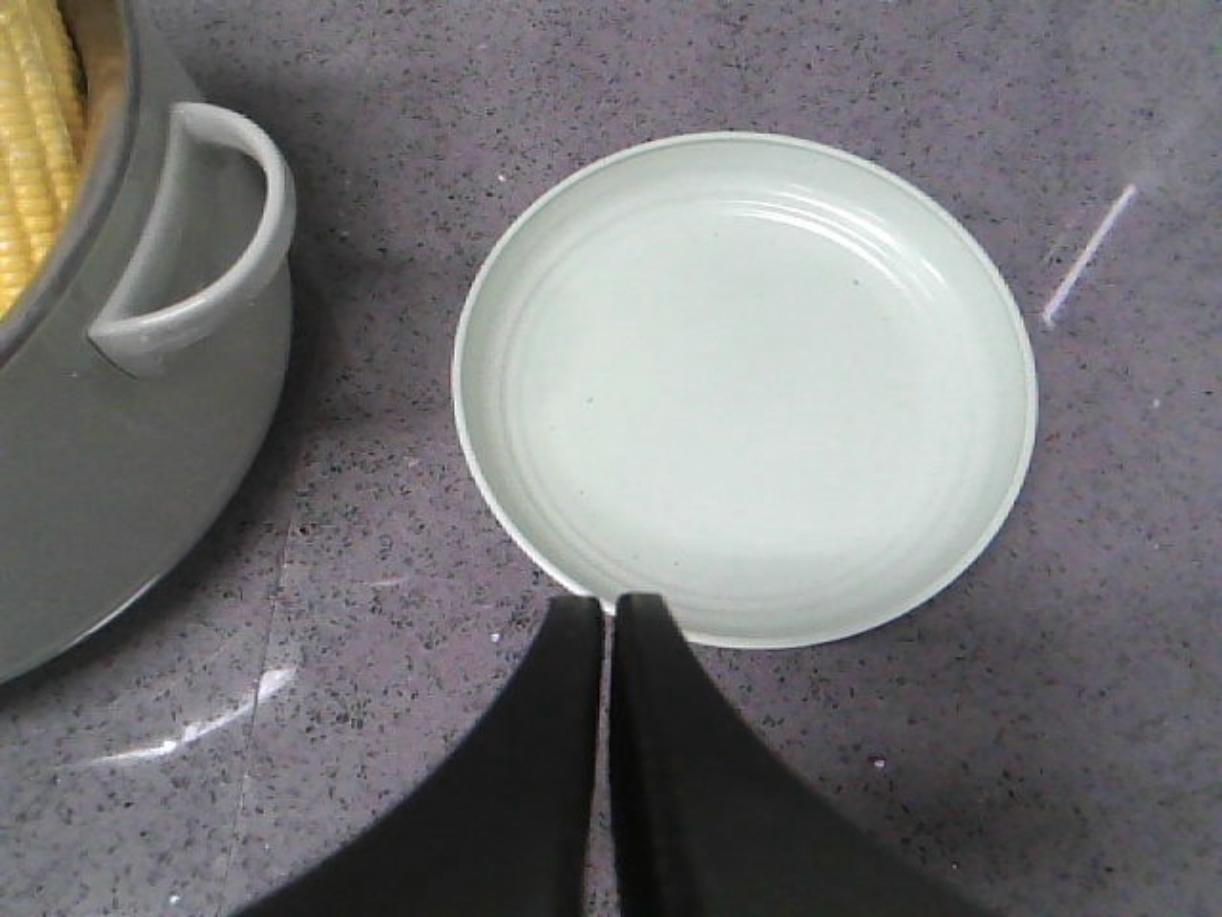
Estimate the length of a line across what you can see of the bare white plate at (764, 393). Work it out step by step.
Physical size ≈ 19.3 cm
Edge pixels: (474, 286), (1018, 488)
Apparent size = √((1018 - 474)² + (488 - 286)²) = 580 px
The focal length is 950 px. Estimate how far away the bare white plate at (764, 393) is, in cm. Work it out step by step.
Depth = focal length × physical size / apparent size = 950 × 19.3 / 580 = 31.6 cm
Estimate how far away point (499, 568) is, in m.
0.323
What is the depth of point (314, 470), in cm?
34.0
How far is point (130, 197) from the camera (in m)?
0.232
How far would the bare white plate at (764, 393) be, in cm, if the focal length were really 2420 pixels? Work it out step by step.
Depth = focal length × physical size / apparent size = 2420 × 19.3 / 580 = 80.5 cm
